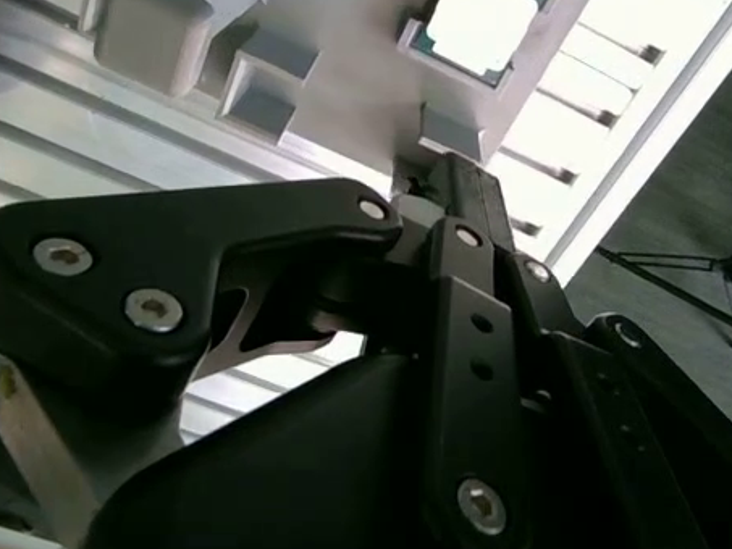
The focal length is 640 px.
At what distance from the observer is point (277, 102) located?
0.34m

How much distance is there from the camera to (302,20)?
0.32 metres

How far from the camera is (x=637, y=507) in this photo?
0.232 feet

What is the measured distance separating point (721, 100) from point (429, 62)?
1.06 m

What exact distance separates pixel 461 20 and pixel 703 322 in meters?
1.37

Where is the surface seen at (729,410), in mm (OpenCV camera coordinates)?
(918, 347, 1569)

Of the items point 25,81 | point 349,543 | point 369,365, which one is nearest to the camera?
point 349,543

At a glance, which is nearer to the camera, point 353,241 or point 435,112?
point 353,241

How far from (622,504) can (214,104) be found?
1.072ft

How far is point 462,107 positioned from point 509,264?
0.750ft

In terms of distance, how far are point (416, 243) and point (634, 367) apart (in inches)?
1.74

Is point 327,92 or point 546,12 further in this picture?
point 327,92

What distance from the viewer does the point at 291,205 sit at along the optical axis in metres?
0.10

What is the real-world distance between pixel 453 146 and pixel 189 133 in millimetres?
154

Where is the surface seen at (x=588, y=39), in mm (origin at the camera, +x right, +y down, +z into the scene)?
(113, -119, 311)

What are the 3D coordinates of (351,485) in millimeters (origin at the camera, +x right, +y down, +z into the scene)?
(-1, 22, 68)

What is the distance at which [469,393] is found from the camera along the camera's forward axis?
0.08 metres

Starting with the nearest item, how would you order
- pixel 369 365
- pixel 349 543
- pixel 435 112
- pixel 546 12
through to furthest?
1. pixel 349 543
2. pixel 369 365
3. pixel 546 12
4. pixel 435 112

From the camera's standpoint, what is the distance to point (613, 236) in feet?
4.35

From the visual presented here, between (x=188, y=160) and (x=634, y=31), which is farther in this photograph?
(x=188, y=160)

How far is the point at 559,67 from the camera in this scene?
32.1 cm

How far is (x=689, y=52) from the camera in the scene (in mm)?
309

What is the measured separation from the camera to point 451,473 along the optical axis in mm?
66
